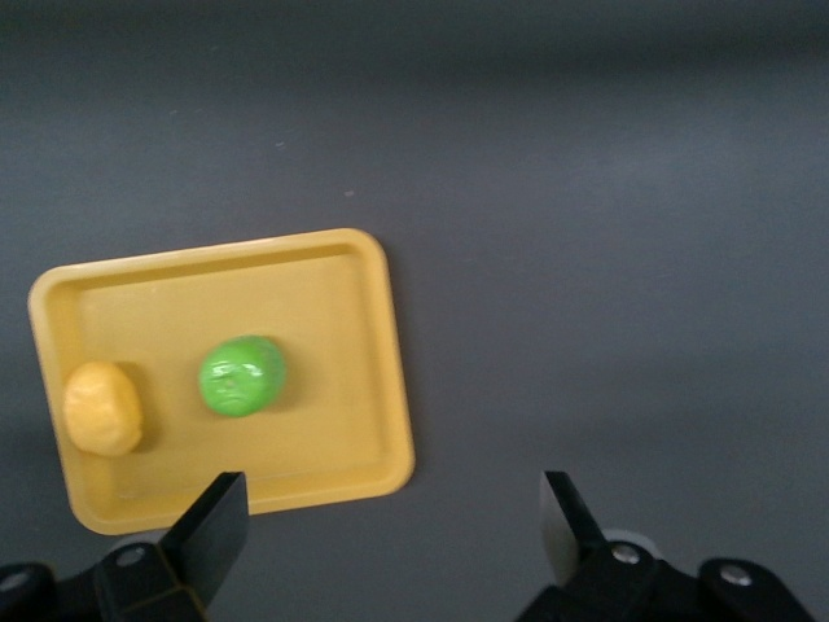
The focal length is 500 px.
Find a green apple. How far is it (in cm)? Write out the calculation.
Position in the image: (242, 369)
Opposite edges: (201, 392), (284, 359)
Size in the image = √((284 − 201)² + (392 − 359)²) = 89 px
True size ≈ 8.0 cm
Depth = focal length × true size ÷ size in the image = 500 × 8.0 ÷ 89 = 44.9 cm
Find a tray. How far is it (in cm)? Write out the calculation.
Position in the image: (332, 441)
Opposite edges: (50, 406), (398, 355)
Size in the image = √((398 − 50)² + (406 − 355)²) = 352 px
True size ≈ 34.0 cm
Depth = focal length × true size ÷ size in the image = 500 × 34.0 ÷ 352 = 48.3 cm
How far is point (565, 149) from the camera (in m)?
0.505
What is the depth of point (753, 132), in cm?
51.4
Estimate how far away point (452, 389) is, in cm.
52.1
